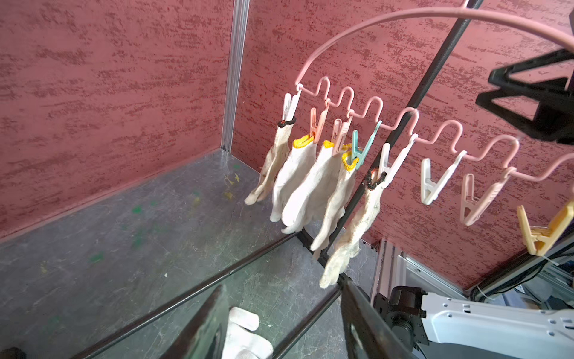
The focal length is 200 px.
1. Side of the white clothespin @ 403,153 with respect to the end effector: left or right? Tell me briefly.
Right, I think.
2. how far till the fingertips are even with the white clothespin @ 403,153
No need to be exact. Tell me briefly.
19 centimeters in the pointing direction.
